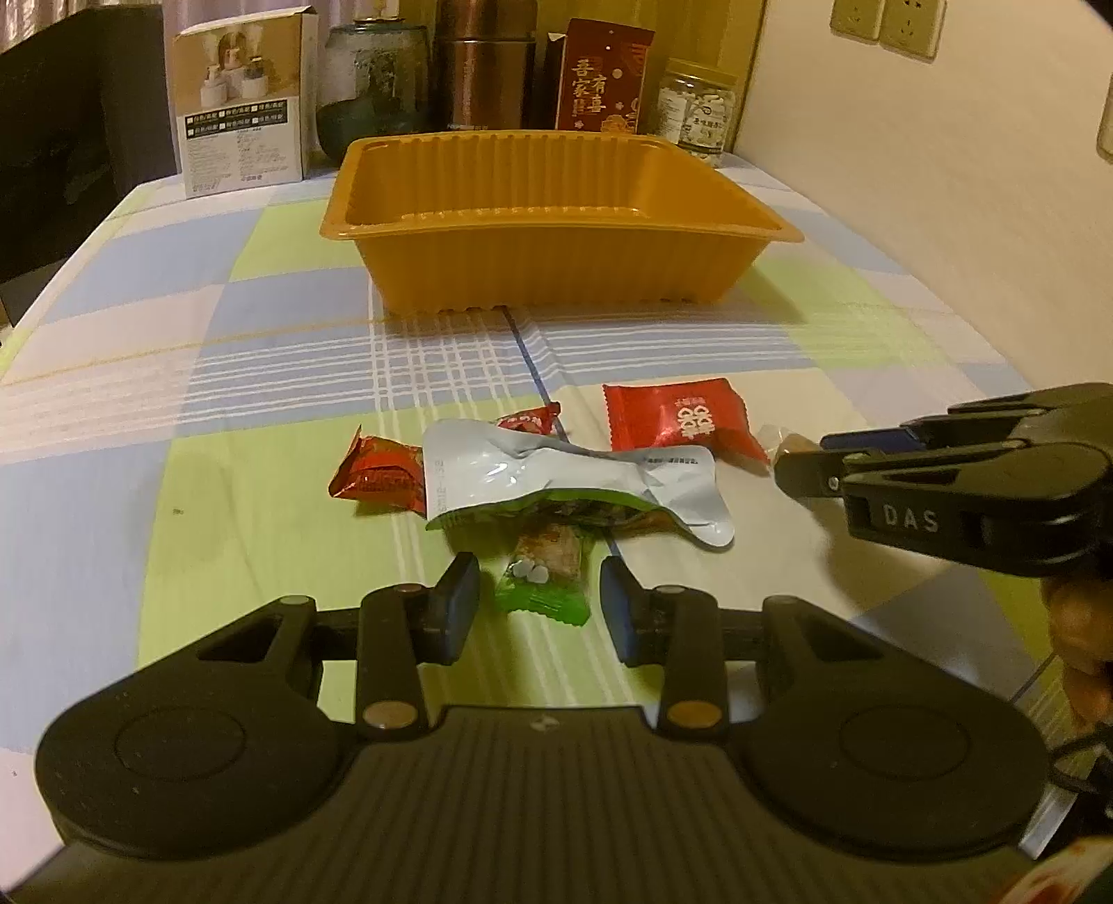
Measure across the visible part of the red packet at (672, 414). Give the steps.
Real span ~ 6.4 cm
Edges: (606, 407), (749, 423)
Span in pixels = sqrt((749 - 606)**2 + (423 - 407)**2) = 144 px
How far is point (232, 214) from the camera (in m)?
0.370
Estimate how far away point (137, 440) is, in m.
0.188
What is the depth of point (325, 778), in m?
0.046
